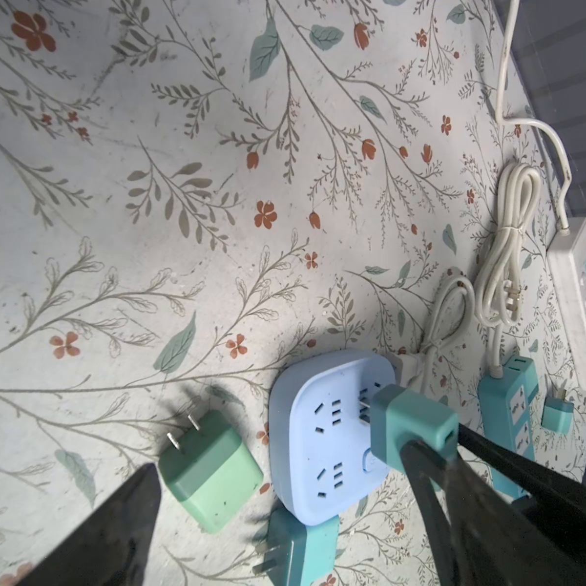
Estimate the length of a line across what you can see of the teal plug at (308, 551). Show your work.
True span ≈ 5.0 cm
Endpoints: (266, 544), (335, 556)
Span in pixels = √((335 − 266)² + (556 − 544)²) = 70 px
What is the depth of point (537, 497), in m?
0.17
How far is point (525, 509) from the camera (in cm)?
17.9
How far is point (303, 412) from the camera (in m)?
0.20
